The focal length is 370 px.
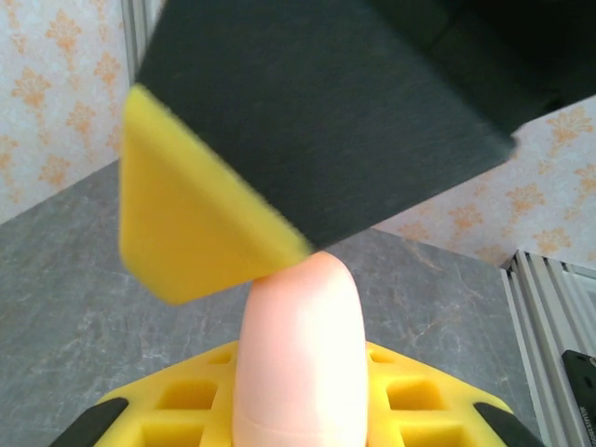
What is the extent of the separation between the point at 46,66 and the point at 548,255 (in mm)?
837

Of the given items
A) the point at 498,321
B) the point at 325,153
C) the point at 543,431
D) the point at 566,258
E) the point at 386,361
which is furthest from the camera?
the point at 566,258

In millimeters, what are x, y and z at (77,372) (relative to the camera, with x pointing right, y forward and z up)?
(-208, 351, -144)

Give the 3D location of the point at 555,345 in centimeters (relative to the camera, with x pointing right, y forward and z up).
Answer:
(34.0, 47.0, -15.8)

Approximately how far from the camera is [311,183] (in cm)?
5.2

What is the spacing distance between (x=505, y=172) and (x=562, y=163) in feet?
0.252

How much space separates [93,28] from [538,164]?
2.336 feet

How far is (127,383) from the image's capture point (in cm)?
34.9

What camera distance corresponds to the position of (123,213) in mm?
64

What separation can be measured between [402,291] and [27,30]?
600 mm

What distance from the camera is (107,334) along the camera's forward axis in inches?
15.27

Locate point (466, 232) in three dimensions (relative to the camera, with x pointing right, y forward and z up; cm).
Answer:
(30.7, 65.0, -1.4)

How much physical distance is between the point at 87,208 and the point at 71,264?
127 millimetres

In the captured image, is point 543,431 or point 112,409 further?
point 543,431

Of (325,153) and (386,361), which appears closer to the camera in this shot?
(325,153)

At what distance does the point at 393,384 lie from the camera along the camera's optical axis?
0.066 meters

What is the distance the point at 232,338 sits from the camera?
409 mm

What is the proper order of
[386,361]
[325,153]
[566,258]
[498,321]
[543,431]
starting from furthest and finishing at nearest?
[566,258] → [498,321] → [543,431] → [386,361] → [325,153]

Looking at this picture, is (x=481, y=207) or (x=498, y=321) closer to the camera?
(x=498, y=321)

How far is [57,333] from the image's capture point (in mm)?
380

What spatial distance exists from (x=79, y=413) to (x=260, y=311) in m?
0.353

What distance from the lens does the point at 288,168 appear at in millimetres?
51

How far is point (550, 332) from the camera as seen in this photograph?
48.7 cm
